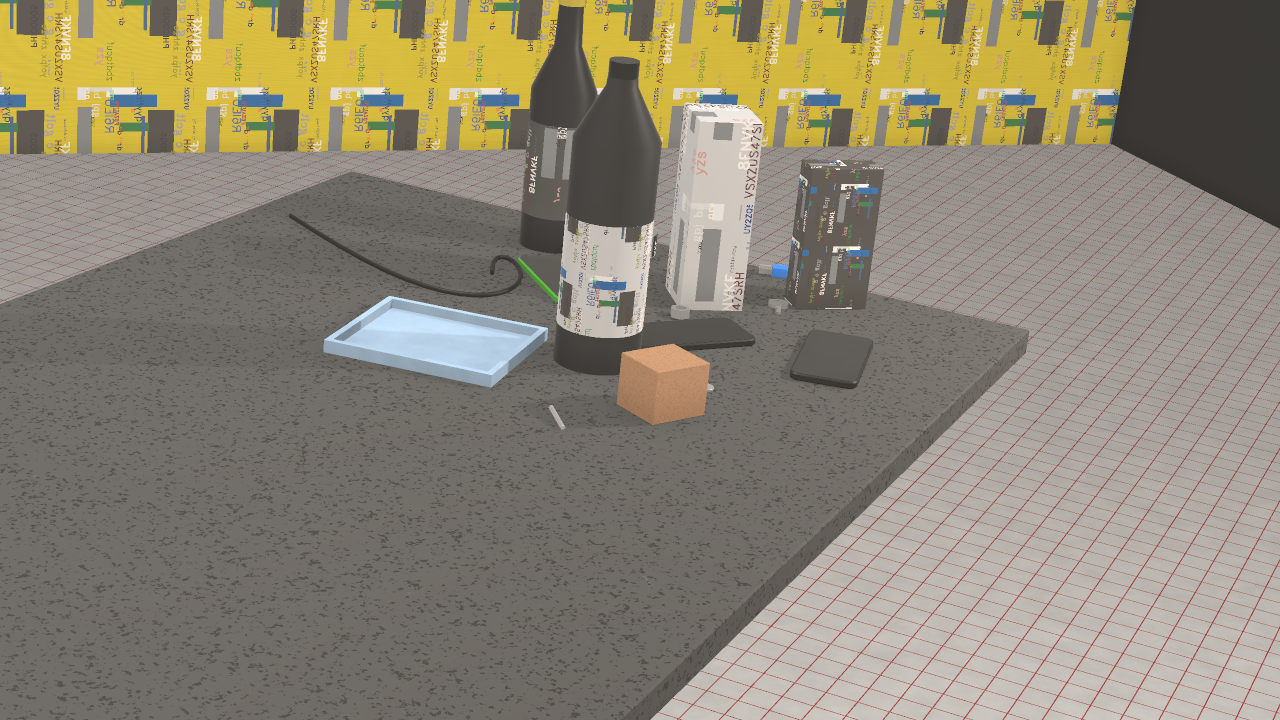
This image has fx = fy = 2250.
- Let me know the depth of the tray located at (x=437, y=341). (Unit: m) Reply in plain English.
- Maybe 2.28 meters.
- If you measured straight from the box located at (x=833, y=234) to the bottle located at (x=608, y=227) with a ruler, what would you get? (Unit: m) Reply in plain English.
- It comes to 0.37 meters.
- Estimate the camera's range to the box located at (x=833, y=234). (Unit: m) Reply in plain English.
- 2.47 meters.
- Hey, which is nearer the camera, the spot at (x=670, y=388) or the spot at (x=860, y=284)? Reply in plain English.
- Closer: the spot at (x=670, y=388)
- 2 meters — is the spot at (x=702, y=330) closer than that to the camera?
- No.
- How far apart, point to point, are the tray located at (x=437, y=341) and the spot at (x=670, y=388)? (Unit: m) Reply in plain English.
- Estimated: 0.28 meters.
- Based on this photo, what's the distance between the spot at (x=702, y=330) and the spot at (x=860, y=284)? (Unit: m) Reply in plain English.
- The distance is about 0.23 meters.
